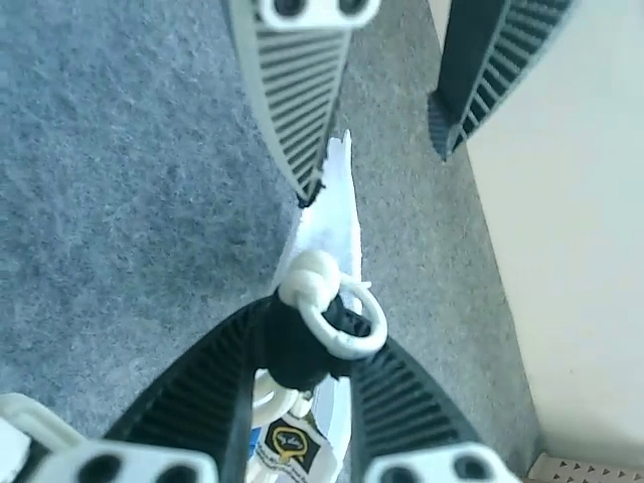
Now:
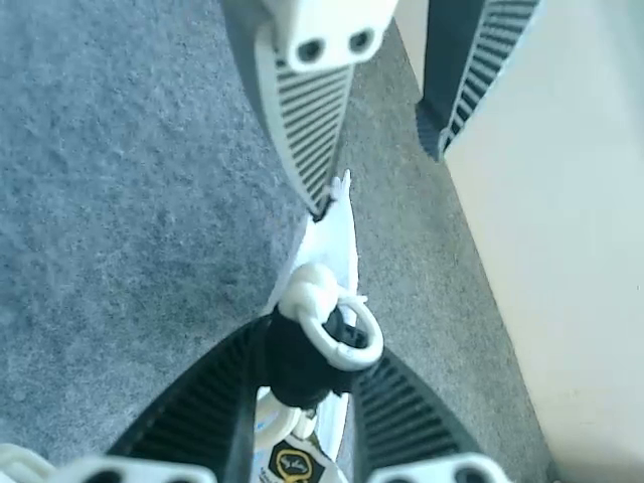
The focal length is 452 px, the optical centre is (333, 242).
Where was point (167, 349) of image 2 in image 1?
[173, 306]
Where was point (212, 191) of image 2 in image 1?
[224, 148]
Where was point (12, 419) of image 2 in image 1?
[18, 366]
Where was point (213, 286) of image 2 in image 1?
[222, 245]
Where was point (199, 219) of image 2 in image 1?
[210, 177]
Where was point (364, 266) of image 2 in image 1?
[373, 233]
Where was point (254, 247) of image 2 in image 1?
[264, 208]
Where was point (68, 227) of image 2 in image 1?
[77, 177]
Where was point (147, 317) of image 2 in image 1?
[154, 273]
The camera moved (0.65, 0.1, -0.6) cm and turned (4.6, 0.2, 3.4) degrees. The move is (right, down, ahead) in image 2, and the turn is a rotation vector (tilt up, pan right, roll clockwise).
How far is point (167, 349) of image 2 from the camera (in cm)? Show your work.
In image 1: (173, 306)
Lens distortion: small
Without the rotation = (173, 306) rotated by (-4.6, -0.2, -3.4) degrees = (174, 353)
Parallax in x = 174 - 167 = 7 px, too small to triangulate
Depth ≈ 27.8 cm
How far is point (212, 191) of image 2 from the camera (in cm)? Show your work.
In image 1: (224, 148)
Lens distortion: small
Without the rotation = (224, 148) rotated by (-4.6, -0.2, -3.4) degrees = (219, 192)
Parallax in x = 219 - 212 = 7 px, too small to triangulate
Depth ≈ 32.7 cm
